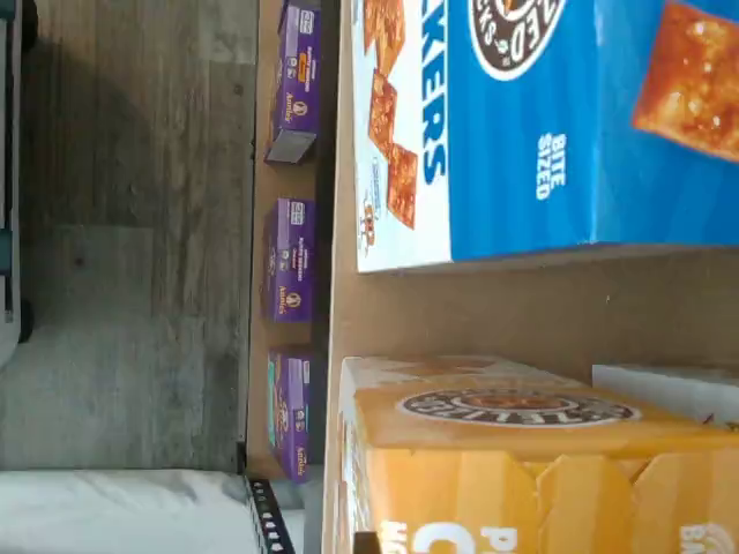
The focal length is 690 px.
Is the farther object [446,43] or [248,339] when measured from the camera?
[248,339]

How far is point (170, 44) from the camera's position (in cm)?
101.4

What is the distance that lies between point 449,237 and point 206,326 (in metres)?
0.86

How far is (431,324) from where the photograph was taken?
341 mm

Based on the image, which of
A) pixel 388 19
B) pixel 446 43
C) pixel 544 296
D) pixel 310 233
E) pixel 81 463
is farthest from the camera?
pixel 81 463

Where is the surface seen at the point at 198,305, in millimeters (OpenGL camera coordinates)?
(-264, -23, -1015)

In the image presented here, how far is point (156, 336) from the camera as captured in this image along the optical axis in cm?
99.9

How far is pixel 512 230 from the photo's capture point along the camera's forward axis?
165 mm

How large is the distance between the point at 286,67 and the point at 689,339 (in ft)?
1.84

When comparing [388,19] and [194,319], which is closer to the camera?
[388,19]

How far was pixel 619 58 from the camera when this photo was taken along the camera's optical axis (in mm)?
129

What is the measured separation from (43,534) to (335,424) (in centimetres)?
76.9

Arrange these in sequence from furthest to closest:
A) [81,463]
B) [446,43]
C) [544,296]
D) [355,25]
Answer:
[81,463] > [544,296] > [355,25] > [446,43]

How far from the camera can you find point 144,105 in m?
1.00

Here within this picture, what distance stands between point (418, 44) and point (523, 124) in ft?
0.28

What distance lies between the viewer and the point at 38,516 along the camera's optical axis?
3.009ft

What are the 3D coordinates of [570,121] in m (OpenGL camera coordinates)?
(0.038, 0.033, -0.140)

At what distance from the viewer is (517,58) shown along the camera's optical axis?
6.49 inches

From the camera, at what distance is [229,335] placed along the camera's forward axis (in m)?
1.02

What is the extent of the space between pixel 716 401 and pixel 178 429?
859 mm

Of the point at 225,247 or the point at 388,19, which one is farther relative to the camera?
the point at 225,247

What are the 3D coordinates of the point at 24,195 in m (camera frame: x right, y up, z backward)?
(-0.487, 0.129, -0.963)

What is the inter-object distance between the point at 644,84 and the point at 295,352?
73.6 cm
